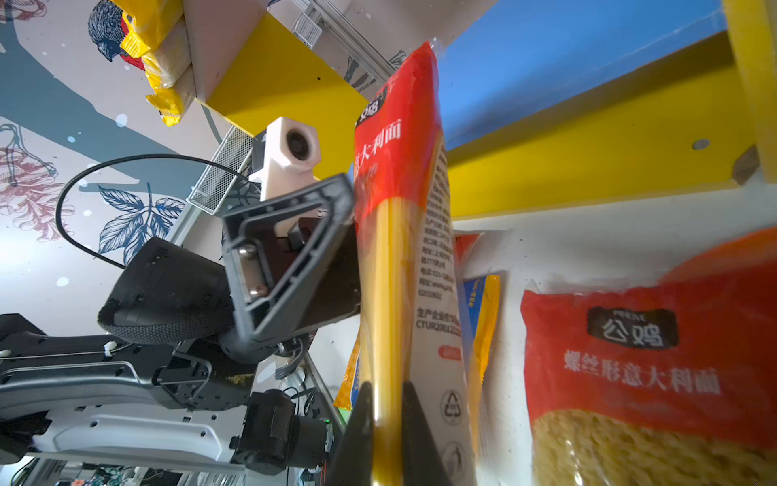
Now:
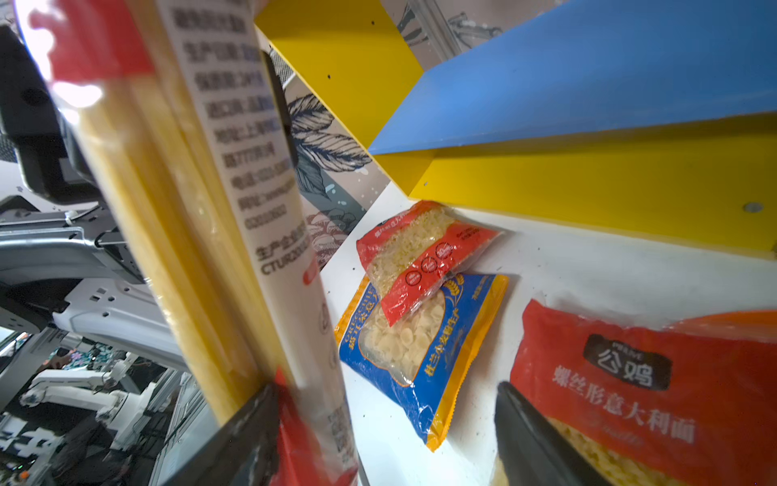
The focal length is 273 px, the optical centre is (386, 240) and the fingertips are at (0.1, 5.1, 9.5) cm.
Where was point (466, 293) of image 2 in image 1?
[462, 302]
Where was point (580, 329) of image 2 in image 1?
[578, 307]
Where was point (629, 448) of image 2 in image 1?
[660, 418]
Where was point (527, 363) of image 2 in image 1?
[536, 357]
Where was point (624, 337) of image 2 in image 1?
[622, 302]
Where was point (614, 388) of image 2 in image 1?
[627, 358]
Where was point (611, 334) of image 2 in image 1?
[609, 303]
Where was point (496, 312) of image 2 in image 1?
[496, 313]
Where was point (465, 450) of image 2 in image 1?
[501, 472]
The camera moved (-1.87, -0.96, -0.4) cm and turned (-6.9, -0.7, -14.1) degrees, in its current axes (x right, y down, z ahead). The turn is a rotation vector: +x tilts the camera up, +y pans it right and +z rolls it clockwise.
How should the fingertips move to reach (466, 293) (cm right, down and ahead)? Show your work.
Match in image 1: (462, 302)
Lens distortion: small
Corrected for the turn = (462, 302) rotated by (6.9, 0.7, 14.1) degrees = (451, 285)
Shift in x = 451 - 466 = -15 px
Pixels from centre = 451 - 386 = 65 px
Depth = (focal length * move right - pixels from centre * move ahead) / shift = (273 * (-1.87) - 65 * (-0.4)) / (-15) = (-510.51 - (-26)) / (-15) = -484.51 / (-15) = 32.3 cm
Right of the camera ~ 9.5 cm
Down from the camera ~ 5.8 cm
From the fingertips = (right, down, depth) - fingertips = (9.5, 5.8, 32.3) - (0.1, 5.1, 9.5) = (9.4, 0.7, 22.8) cm
Would the fingertips close on that exact spot? no
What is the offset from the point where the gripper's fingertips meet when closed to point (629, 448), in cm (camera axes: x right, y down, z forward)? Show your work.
Match in image 1: (660, 418)
Lens distortion: small, but non-square pixels can throw off triangulation
Depth by eye ~ 16.8 cm
Right of the camera ~ 15.0 cm
Down from the camera ~ 12.0 cm
From the fingertips = (right, down, depth) - fingertips = (15.0, 12.0, 16.8) - (0.1, 5.1, 9.5) = (14.9, 6.9, 7.3) cm
Would the fingertips close on that exact spot? no
